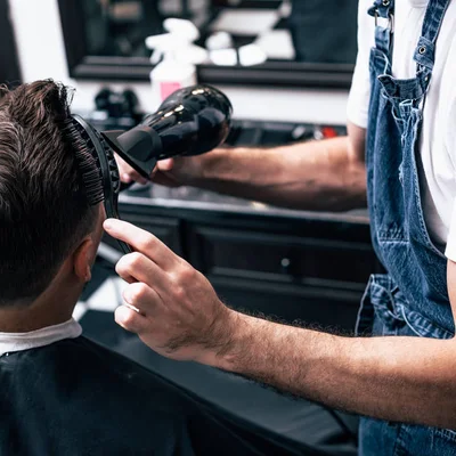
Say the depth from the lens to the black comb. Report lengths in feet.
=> 4.6 ft
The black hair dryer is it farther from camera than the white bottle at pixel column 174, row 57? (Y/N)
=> N
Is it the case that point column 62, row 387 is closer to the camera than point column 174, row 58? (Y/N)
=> Y
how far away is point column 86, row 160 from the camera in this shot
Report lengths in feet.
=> 4.6 ft
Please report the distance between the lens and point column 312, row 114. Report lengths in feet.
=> 7.4 ft
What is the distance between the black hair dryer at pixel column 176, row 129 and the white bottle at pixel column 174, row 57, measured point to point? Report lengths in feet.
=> 2.3 ft
